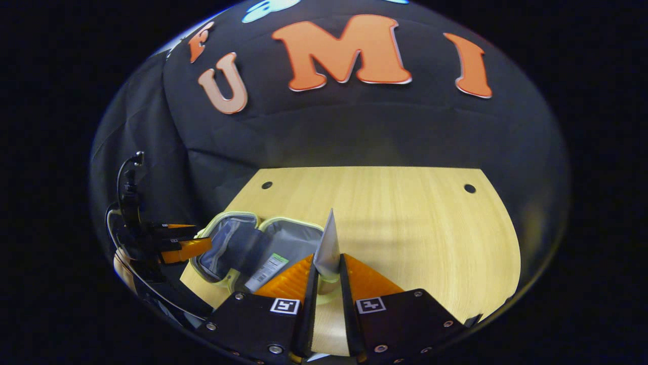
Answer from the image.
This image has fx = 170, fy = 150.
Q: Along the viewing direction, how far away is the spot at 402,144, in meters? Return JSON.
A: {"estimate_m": 0.519}
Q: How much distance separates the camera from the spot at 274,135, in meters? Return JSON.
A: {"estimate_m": 0.583}
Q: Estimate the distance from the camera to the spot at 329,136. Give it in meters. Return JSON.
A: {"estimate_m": 0.554}
